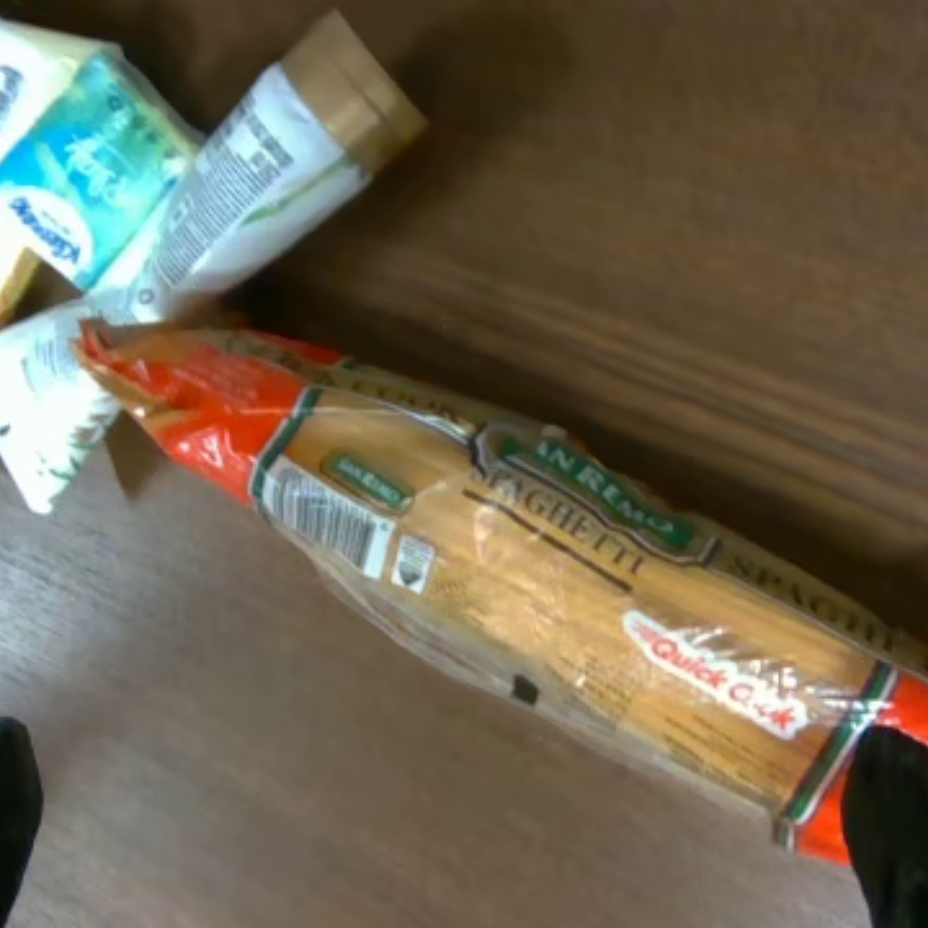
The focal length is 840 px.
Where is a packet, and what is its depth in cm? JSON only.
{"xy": [581, 596], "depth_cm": 22.3}
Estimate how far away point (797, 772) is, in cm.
20.4
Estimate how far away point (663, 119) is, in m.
0.274
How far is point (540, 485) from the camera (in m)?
0.233
